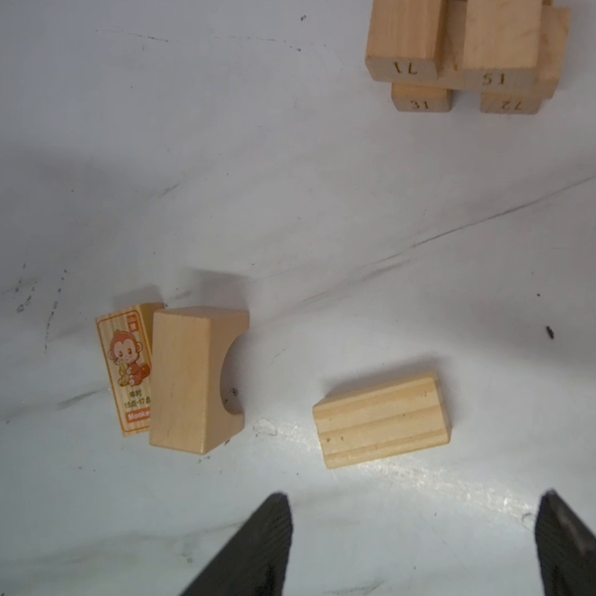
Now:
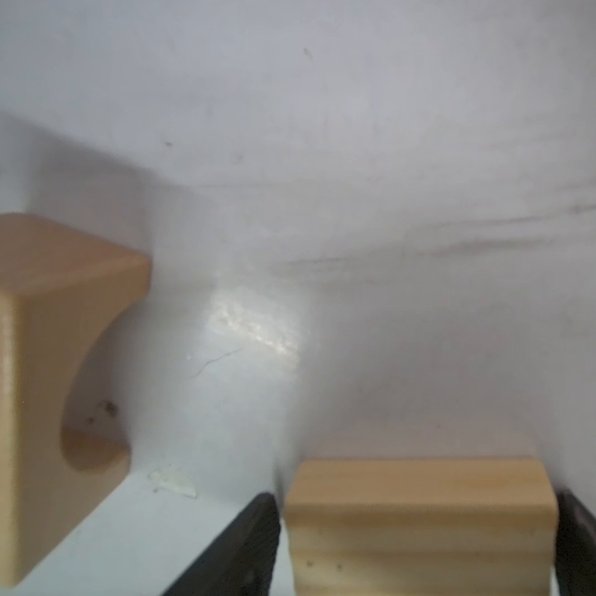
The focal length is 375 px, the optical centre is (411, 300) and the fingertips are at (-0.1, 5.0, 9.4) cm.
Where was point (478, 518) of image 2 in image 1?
[399, 393]
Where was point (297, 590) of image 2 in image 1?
[324, 459]
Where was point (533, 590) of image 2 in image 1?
[438, 431]
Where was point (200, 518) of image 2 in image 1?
[279, 447]
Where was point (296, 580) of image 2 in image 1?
[323, 453]
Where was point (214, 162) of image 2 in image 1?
[269, 266]
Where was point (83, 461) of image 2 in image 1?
[226, 410]
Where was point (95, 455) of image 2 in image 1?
[230, 411]
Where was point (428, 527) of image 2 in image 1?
[378, 405]
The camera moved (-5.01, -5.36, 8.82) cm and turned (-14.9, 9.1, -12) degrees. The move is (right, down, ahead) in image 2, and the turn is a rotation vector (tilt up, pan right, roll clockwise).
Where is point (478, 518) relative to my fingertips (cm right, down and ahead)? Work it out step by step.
Match in image 1: (399, 393)
Lens distortion: small
Without the rotation = (399, 393) rotated by (14.9, -9.1, 12) degrees = (331, 284)
Disparity in y = 284 - 518 = -234 px
Pixels from centre = 284 - 300 = -16 px
Depth = (focal length * move down - pixels from centre * move ahead) / disparity = (375 * (-5.36) - (-16) * 8.82) / (-234) = (-2010 - (-141.12)) / (-234) = -1868.88 / (-234) = 8.0 cm
Right of the camera ≈ 1.4 cm
Down from the camera ≈ 4.4 cm
From the fingertips = (right, down, depth) - fingertips = (1.4, 4.4, 8.0) - (-0.1, 5.0, 9.4) = (1.5, -0.6, -1.4) cm
Would the fingertips close on that exact spot? maybe
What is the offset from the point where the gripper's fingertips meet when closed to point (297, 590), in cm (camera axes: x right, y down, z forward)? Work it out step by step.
Match in image 1: (324, 459)
Lens distortion: small
Without the rotation = (324, 459) rotated by (14.9, -9.1, 12) degrees = (245, 332)
Disparity in y = 332 - 590 = -258 px
Pixels from centre = 332 - 300 = 32 px
Depth = (focal length * move down - pixels from centre * move ahead) / disparity = (375 * (-5.36) - 32 * 8.82) / (-258) = (-2010 - 282.24) / (-258) = -2292.24 / (-258) = 8.9 cm
Right of the camera ≈ -2.7 cm
Down from the camera ≈ 6.4 cm
From the fingertips = (right, down, depth) - fingertips = (-2.7, 6.4, 8.9) - (-0.1, 5.0, 9.4) = (-2.6, 1.4, -0.5) cm
Would the fingertips close on that exact spot? maybe
